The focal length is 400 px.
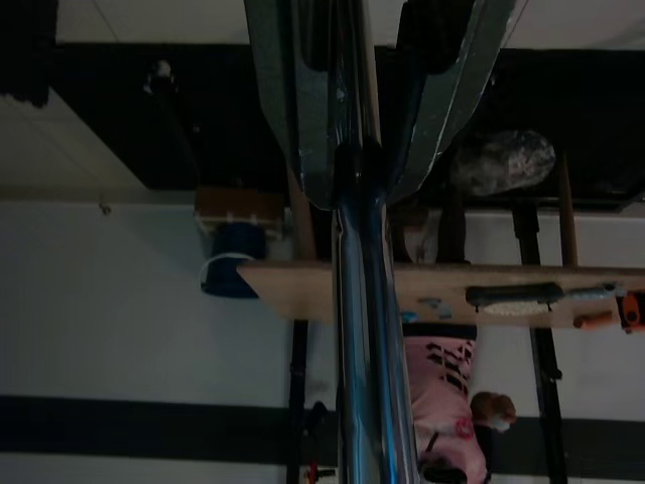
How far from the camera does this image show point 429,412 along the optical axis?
1125mm

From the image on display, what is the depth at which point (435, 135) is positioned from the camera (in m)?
0.079

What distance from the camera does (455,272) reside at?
764 mm

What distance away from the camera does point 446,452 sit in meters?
1.105

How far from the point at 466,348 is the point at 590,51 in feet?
2.790

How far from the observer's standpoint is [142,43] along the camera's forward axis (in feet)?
3.254

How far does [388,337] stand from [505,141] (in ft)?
4.404

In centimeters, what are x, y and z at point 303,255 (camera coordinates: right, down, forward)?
(-3.9, 1.7, 84.5)

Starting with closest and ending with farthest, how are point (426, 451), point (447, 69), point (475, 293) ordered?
point (447, 69)
point (475, 293)
point (426, 451)

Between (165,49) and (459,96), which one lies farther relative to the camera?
(165,49)

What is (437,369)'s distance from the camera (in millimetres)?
1164

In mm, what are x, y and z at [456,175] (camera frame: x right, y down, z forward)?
(448, -240, 1343)

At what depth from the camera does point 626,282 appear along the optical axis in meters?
0.770

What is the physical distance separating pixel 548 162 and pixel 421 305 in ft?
2.342

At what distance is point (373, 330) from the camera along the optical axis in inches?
3.27

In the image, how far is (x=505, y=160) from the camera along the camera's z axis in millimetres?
1264

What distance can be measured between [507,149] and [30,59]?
1370 millimetres

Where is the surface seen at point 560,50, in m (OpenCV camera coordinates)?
(0.585, -0.483, 0.976)

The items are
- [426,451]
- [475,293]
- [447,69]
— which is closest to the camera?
[447,69]

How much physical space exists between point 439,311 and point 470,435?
444mm

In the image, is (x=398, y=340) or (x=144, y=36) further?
(x=144, y=36)

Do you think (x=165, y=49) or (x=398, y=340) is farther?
(x=165, y=49)

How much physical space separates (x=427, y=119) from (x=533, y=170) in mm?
1409
